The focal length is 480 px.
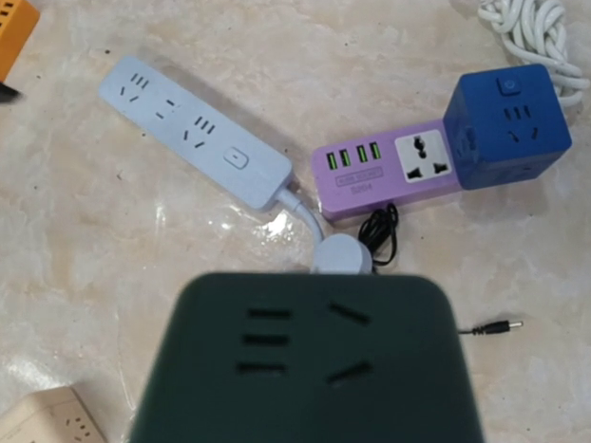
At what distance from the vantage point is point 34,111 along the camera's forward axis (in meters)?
0.402

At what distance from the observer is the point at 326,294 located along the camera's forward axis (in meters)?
0.090

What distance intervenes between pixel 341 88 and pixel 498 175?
0.479ft

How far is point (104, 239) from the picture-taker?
371 mm

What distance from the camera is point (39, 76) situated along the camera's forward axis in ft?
1.345

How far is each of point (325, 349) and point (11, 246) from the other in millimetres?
388

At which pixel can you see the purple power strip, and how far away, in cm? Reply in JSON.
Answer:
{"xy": [390, 173], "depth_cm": 33.1}

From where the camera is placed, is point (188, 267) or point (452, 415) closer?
point (452, 415)

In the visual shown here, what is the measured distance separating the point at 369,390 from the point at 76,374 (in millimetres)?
348

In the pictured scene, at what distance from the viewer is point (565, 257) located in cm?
33.8

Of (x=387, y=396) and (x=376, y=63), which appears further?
(x=376, y=63)

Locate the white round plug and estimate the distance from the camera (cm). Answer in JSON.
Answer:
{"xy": [341, 256], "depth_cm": 30.6}

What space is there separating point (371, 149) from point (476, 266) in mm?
116

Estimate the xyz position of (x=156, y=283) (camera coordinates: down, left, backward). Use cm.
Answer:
(4.7, 10.6, -36.0)

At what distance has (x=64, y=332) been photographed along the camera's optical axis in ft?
1.174

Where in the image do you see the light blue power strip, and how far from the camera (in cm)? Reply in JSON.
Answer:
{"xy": [189, 129], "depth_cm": 35.3}

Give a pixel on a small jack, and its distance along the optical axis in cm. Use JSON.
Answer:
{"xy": [498, 327], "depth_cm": 32.7}

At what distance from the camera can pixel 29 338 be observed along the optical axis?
359mm

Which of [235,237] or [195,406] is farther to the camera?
[235,237]

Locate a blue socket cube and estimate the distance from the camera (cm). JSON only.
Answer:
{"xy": [508, 124], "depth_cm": 27.1}

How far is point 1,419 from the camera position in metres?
0.291

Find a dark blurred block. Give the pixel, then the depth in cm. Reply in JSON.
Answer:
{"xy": [308, 361], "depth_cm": 7.5}

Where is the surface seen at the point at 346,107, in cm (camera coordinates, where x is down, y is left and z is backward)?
(-9.0, -4.0, -37.7)
